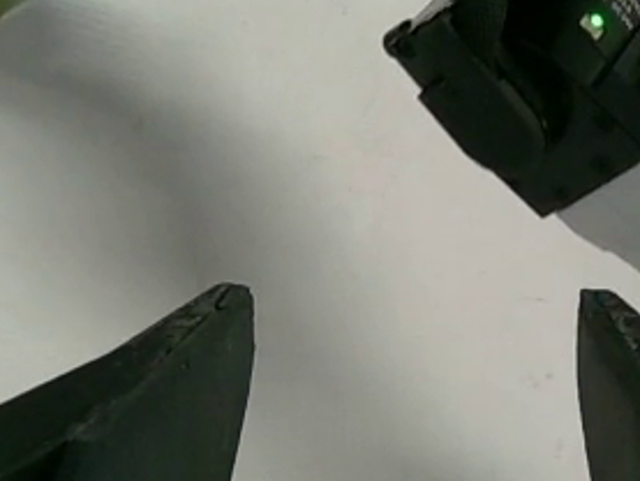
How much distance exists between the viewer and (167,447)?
110 millimetres

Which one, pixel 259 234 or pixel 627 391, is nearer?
pixel 627 391

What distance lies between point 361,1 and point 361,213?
0.389 feet

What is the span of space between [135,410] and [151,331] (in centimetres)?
2.6

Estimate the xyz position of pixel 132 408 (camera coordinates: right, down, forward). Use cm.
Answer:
(-1.9, 1.7, 9.9)

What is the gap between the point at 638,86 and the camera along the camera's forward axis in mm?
260

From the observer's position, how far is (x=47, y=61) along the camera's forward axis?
398 millimetres

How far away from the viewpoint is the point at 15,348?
39.0 centimetres

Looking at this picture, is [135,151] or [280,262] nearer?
[135,151]

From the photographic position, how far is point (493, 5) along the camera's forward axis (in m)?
0.25

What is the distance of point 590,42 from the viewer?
0.25 metres

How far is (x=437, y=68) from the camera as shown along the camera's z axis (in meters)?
0.26

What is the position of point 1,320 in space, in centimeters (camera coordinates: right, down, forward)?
(-12.7, 3.2, 38.7)

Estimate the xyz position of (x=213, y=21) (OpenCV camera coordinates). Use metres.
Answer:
(-0.050, -0.106, 0.447)

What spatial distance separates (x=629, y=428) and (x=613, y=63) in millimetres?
178

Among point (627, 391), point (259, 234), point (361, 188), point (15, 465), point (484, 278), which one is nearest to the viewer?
point (15, 465)

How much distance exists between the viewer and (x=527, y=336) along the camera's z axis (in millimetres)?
590

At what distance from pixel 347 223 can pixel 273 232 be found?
48 mm

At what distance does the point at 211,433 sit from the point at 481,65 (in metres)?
0.16

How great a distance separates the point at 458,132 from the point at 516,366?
0.34 meters

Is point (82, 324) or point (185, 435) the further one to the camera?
point (82, 324)

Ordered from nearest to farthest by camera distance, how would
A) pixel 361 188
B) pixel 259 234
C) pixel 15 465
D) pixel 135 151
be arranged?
pixel 15 465 < pixel 135 151 < pixel 259 234 < pixel 361 188

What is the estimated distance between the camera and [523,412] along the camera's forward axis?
0.59 meters
